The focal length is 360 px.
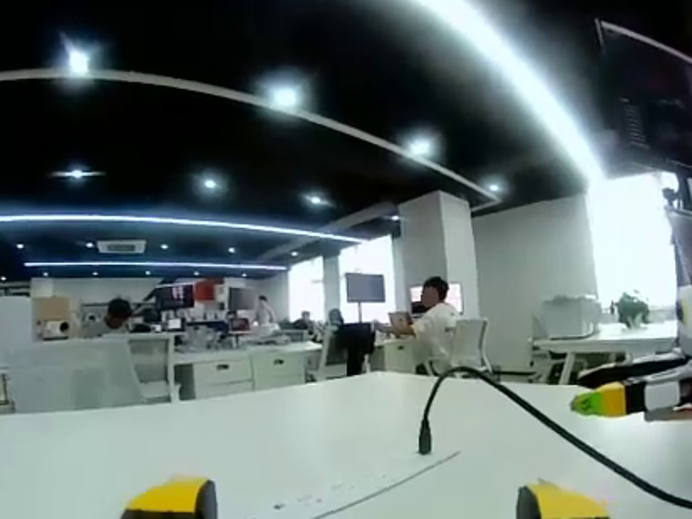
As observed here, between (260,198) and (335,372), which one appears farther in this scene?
(260,198)

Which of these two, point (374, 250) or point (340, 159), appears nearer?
point (340, 159)

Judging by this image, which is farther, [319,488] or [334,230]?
[334,230]

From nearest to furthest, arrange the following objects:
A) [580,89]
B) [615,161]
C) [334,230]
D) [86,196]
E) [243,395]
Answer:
[243,395] → [580,89] → [615,161] → [86,196] → [334,230]

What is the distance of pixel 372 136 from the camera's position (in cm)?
332.4

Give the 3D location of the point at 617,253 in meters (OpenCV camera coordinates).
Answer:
(3.544, -0.233, 3.674)

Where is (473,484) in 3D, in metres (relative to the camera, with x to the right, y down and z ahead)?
(0.129, 0.223, 0.288)

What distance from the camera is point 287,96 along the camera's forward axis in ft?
8.27

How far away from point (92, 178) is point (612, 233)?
6.70 metres

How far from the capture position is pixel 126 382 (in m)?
0.88

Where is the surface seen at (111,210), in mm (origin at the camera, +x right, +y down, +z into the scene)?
(-3435, -864, 4372)

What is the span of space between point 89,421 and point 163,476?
37.0 centimetres

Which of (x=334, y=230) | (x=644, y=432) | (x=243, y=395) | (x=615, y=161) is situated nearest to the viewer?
(x=644, y=432)

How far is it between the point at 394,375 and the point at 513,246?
4.78 metres

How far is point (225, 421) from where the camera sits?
1.914 ft

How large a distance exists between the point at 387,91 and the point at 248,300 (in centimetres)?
381.7

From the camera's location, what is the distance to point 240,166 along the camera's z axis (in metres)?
4.04

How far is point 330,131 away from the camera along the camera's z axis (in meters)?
3.57

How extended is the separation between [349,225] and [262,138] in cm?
273.2

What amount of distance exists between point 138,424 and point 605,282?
5.04 m

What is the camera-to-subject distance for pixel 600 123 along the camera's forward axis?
8.938ft

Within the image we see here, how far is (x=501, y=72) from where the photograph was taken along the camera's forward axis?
8.180 ft

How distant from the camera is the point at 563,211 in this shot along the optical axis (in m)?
4.46
